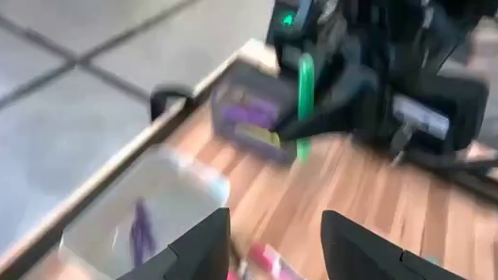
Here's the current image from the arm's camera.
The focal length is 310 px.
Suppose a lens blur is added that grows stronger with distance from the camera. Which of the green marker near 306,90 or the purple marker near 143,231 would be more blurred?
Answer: The purple marker.
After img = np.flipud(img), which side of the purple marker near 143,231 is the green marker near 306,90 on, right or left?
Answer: Right.
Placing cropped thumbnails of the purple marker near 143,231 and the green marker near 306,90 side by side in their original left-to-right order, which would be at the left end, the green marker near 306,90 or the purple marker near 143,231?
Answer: The purple marker.
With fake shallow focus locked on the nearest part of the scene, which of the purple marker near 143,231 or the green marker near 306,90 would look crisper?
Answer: The green marker.
